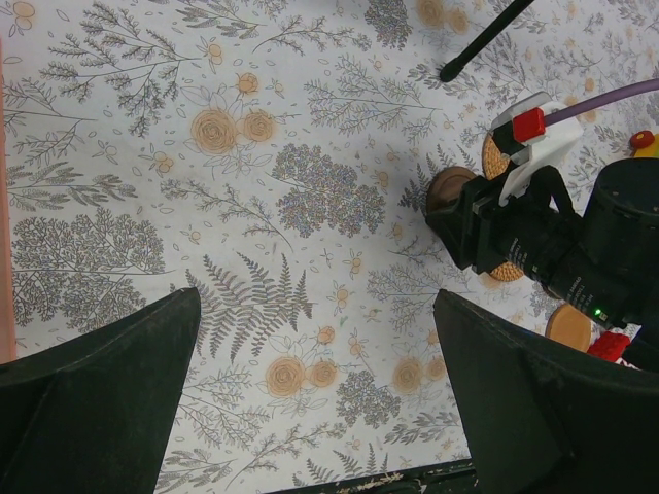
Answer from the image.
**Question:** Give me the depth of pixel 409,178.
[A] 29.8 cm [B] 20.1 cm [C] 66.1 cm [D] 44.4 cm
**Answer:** [D]

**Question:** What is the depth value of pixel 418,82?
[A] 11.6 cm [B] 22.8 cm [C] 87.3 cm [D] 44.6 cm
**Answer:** [D]

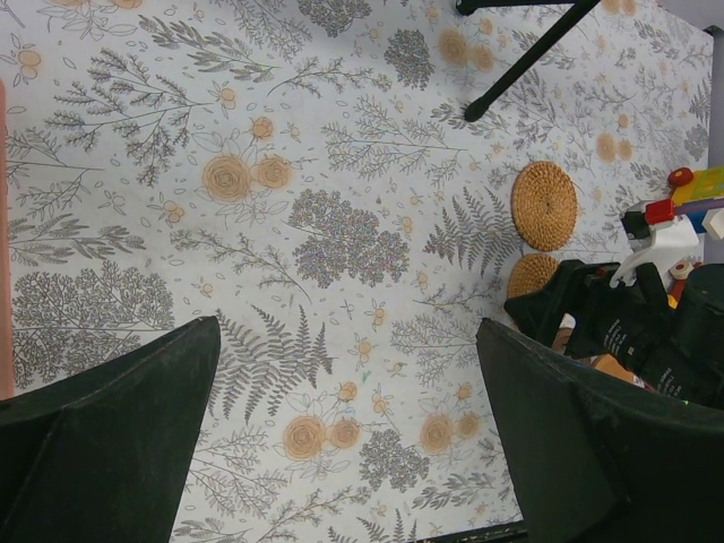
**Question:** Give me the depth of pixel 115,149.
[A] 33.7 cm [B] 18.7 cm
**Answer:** [A]

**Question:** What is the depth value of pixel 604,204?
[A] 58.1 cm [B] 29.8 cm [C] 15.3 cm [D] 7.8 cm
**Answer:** [A]

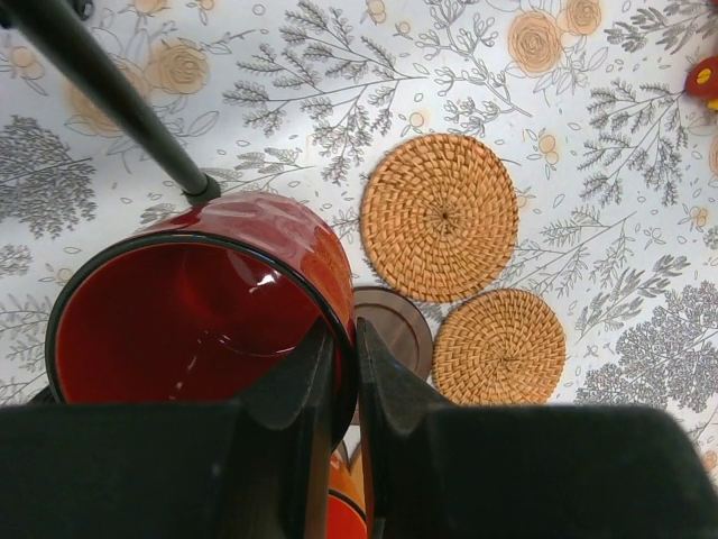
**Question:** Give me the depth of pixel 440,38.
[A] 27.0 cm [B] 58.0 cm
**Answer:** [A]

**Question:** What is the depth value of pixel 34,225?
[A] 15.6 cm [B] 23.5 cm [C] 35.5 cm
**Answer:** [B]

